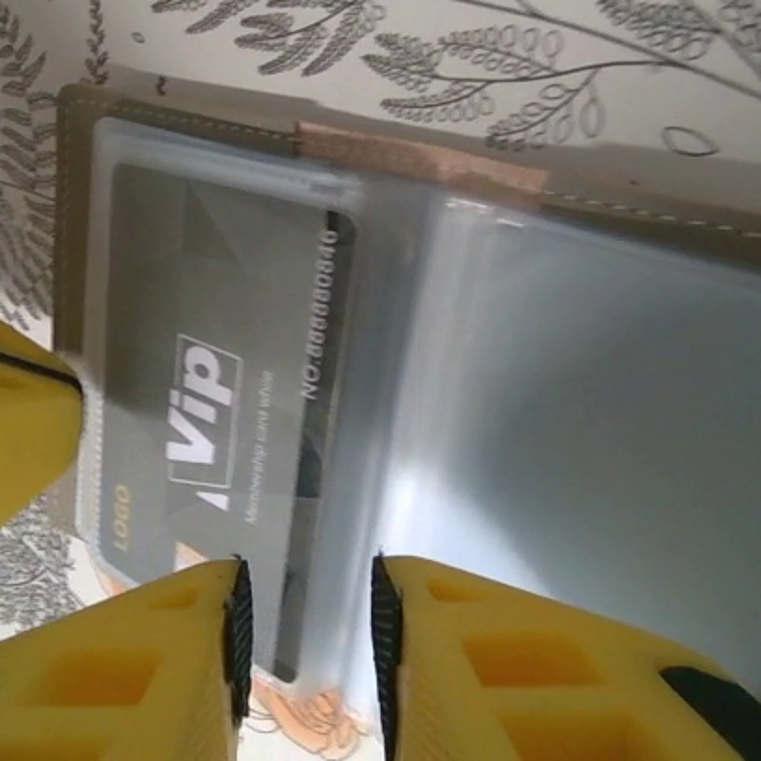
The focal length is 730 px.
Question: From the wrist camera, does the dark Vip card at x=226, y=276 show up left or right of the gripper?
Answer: left

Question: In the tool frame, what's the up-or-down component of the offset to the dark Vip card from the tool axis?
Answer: That's 2.3 cm up, gripper frame.

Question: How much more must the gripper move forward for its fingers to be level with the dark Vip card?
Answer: Approx. 4.9 cm.

